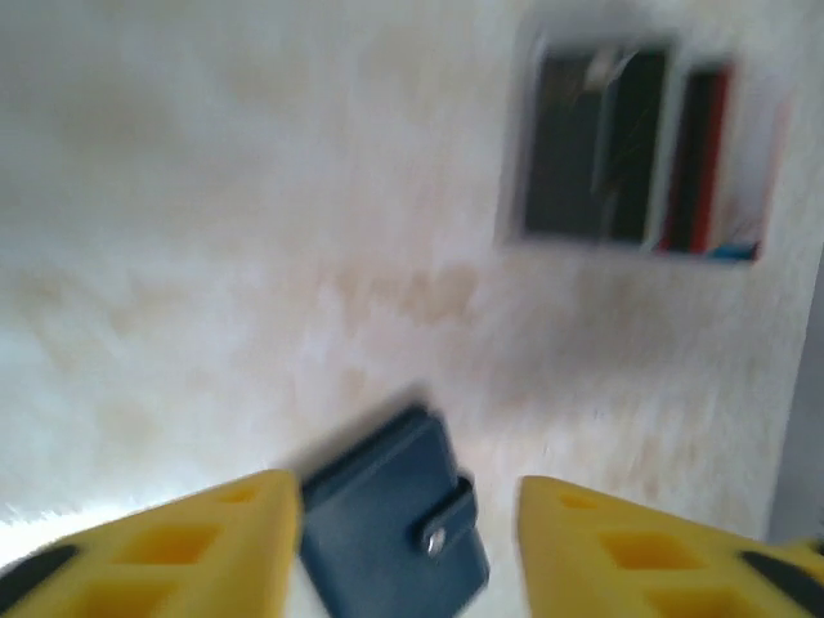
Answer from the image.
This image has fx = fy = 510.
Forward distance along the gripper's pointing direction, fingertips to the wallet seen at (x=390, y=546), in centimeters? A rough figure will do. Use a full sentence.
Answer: Only counting the approach direction, the wallet seen at (x=390, y=546) is forward of the fingertip plane by 7 centimeters.
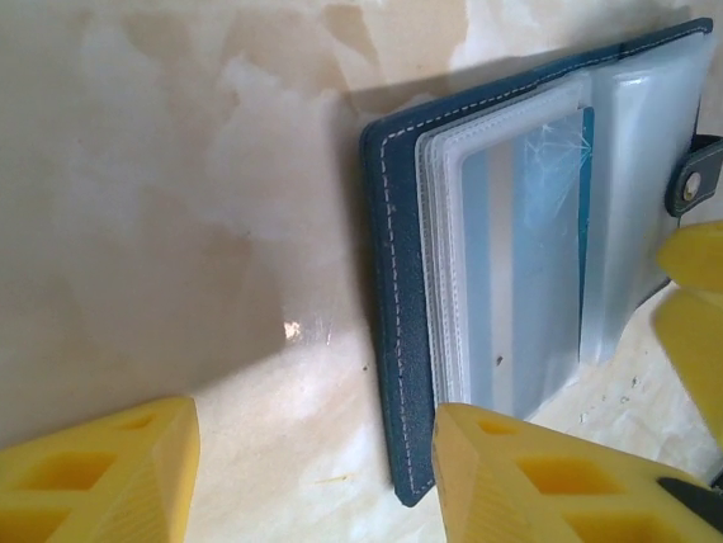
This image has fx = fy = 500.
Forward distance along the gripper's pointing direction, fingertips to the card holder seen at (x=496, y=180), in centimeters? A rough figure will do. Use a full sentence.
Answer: Only counting the approach direction, the card holder seen at (x=496, y=180) is forward of the fingertip plane by 4 centimeters.
